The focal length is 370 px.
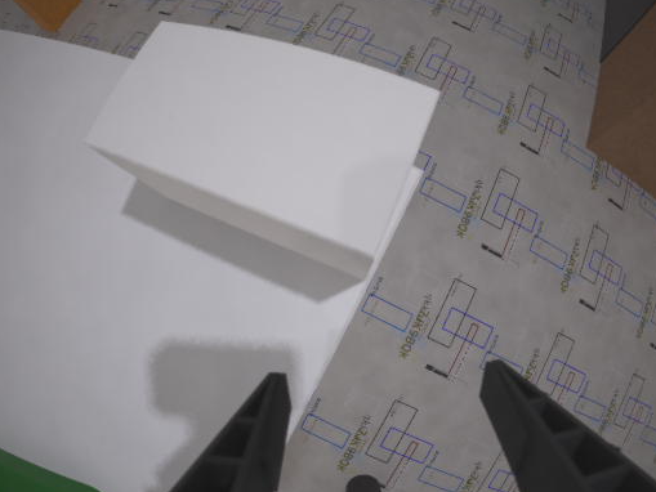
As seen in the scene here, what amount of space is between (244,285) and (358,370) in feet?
2.412

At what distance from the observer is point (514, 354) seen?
0.832 meters

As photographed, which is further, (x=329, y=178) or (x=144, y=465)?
(x=144, y=465)

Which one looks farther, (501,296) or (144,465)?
(501,296)

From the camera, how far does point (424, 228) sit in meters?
0.903

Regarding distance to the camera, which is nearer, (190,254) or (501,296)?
(190,254)

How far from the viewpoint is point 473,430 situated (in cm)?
80.6

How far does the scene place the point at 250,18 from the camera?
1.060 m

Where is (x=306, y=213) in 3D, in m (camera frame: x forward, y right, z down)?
(0.107, -0.006, -0.010)

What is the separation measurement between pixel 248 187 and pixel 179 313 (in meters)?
0.108

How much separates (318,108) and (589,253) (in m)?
1.053

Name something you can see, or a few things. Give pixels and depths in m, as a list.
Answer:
- box (268, 138): 0.112 m

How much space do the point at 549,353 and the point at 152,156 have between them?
1009 millimetres

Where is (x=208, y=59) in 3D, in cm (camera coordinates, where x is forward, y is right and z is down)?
(12.0, -4.5, -6.9)

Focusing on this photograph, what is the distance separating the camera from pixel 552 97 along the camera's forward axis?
946mm

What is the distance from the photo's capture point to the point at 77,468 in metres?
0.173

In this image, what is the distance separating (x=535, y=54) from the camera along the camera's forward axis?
0.976 meters

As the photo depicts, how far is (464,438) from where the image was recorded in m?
0.804
